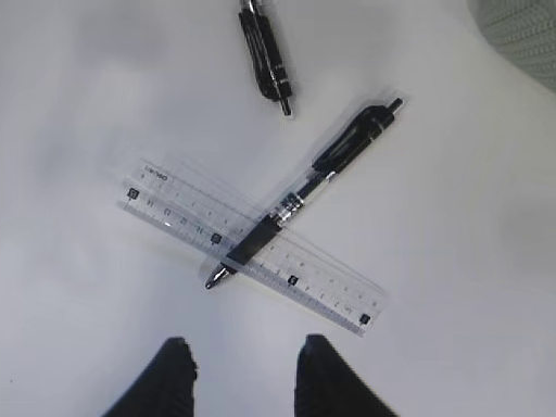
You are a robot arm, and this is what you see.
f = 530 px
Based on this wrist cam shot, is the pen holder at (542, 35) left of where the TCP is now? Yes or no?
No
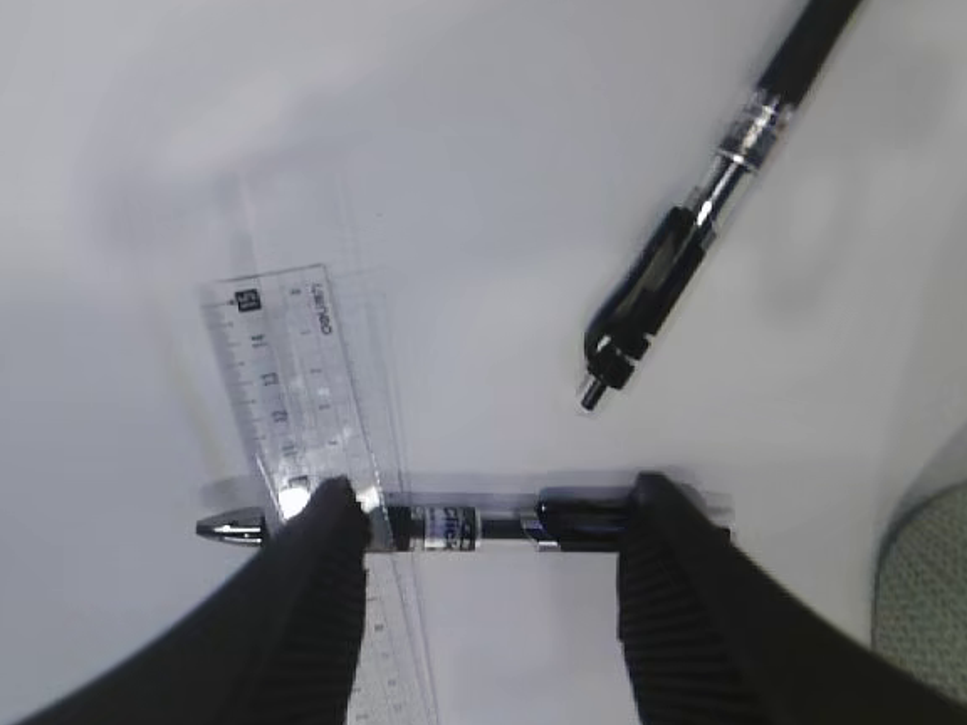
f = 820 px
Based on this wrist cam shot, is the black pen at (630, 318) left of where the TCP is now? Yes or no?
No
